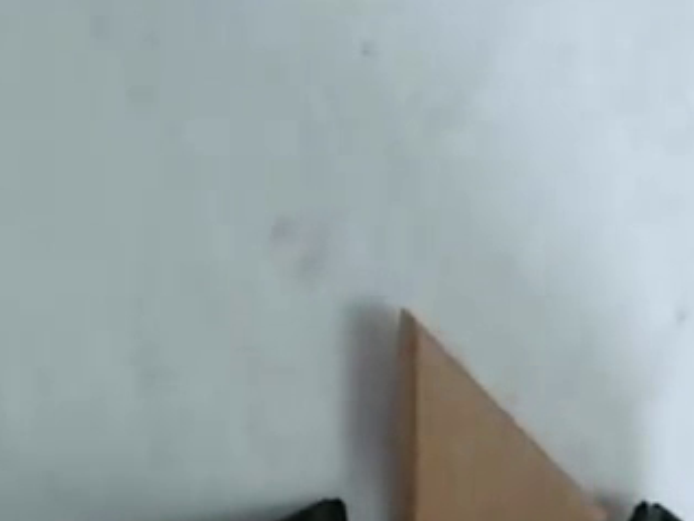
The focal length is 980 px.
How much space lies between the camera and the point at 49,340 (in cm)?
12.7

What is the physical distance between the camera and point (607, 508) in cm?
13.6

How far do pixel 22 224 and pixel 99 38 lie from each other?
2.5 centimetres

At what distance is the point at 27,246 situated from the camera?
12.6 centimetres

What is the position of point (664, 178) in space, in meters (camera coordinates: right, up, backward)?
(0.043, 0.011, -0.133)

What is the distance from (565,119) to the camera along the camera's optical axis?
13.1 cm

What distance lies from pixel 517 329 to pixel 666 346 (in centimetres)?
2.2

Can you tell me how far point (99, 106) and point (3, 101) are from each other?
0.037 ft

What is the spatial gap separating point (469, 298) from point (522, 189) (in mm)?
16

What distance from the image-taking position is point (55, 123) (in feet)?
0.410

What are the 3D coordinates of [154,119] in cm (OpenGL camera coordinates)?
(-2.4, 1.7, -12.6)

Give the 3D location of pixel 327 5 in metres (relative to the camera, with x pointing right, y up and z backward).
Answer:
(-0.002, 0.031, -0.127)

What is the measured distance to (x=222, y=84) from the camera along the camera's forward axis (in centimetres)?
12.6

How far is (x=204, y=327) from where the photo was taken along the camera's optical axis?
0.423 feet

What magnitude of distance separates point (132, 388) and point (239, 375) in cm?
1.4

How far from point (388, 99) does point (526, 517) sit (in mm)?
58

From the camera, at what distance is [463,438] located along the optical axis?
12.7 cm

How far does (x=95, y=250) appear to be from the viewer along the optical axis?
12.7 cm
